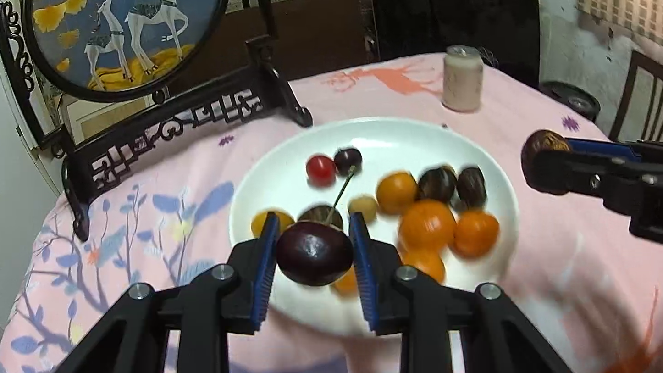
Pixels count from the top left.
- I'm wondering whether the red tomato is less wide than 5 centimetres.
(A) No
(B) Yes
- B
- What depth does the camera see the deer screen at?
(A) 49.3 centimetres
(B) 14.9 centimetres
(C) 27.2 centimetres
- C
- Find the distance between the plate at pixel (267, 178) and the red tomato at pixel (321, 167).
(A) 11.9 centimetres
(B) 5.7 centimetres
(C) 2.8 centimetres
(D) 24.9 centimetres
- B
